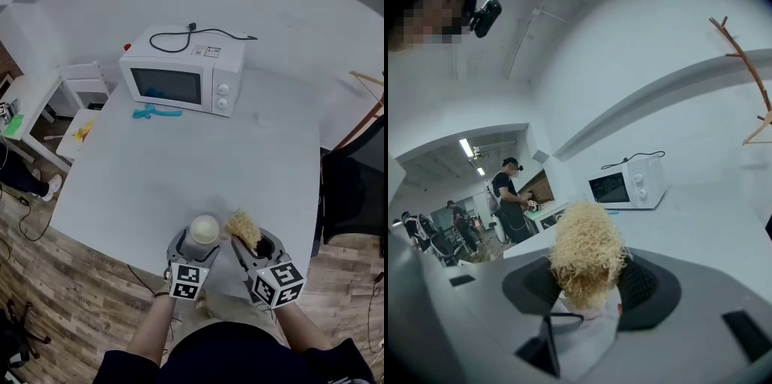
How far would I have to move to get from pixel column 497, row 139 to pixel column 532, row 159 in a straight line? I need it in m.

1.6m

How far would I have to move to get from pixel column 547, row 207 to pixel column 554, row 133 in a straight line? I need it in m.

1.0m

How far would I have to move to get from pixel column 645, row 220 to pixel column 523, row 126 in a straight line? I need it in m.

2.0m

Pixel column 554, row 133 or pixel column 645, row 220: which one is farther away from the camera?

pixel column 554, row 133

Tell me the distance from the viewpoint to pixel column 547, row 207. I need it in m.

1.6m

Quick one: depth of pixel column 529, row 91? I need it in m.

1.5m

